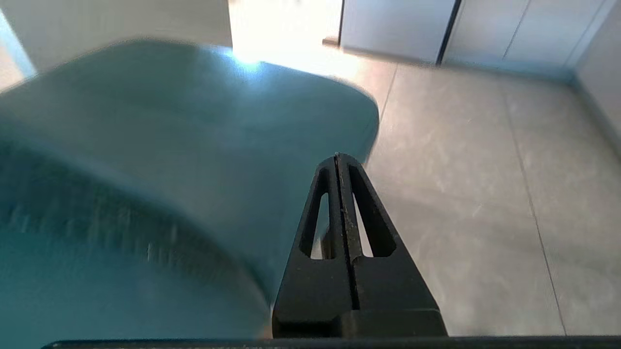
Prompt: Which of these is closer to the viewer: the spot at [443, 206] or the spot at [401, 25]?
Response: The spot at [443, 206]

Prompt: what depth is the spot at [600, 213] at
A rough figure will do. Say it as you would aloud.
Response: One hundred eleven centimetres

Prompt: Could you figure out which of the spot at [401, 196] and the spot at [454, 59] is farther away?
Response: The spot at [454, 59]

Prompt: Which object, the spot at [120, 15] or the spot at [540, 30], has more distance to the camera?
Response: The spot at [540, 30]

Prompt: Distance between the spot at [600, 213] and the spot at [540, 30] please
A rough figure will do. Say it as you would aloud.
Response: One hundred twelve centimetres

